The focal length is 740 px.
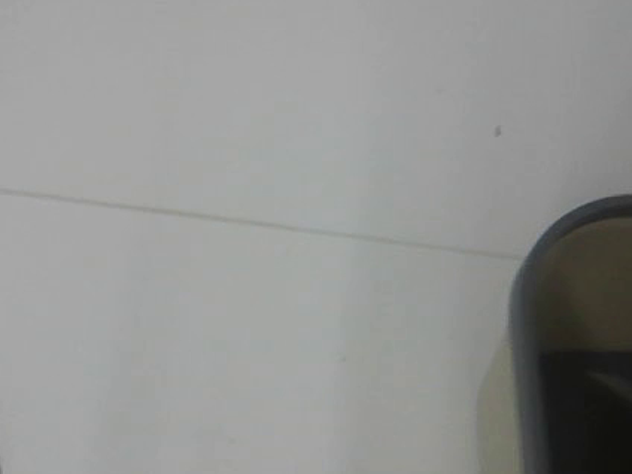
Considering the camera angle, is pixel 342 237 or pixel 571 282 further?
pixel 342 237

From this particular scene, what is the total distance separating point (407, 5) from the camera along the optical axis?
1.885 feet

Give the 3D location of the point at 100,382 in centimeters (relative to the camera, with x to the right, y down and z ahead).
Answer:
(-13.6, 9.2, 46.4)

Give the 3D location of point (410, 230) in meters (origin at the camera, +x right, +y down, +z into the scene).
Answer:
(0.063, -0.004, 0.500)

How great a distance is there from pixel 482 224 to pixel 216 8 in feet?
0.86

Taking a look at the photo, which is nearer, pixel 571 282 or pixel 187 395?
pixel 571 282

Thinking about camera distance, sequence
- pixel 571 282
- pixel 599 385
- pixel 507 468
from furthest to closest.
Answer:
pixel 507 468 > pixel 571 282 > pixel 599 385

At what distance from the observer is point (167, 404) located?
0.46m

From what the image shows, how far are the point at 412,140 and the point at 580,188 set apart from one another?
115 millimetres

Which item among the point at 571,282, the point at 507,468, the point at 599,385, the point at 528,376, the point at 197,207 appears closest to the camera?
the point at 599,385

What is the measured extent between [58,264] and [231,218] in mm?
120

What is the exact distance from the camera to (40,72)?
0.55 metres

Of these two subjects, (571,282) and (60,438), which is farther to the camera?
(60,438)

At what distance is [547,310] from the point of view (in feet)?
1.18

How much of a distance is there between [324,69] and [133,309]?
0.733ft

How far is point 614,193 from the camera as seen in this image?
509 millimetres

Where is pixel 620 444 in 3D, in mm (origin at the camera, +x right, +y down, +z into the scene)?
(42, 29, 107)

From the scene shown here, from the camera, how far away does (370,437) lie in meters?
0.45

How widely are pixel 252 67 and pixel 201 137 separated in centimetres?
6.9

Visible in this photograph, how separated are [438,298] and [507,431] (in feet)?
0.29

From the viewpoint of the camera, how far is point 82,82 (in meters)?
0.55

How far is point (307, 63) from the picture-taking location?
1.819ft

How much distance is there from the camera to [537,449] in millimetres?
273
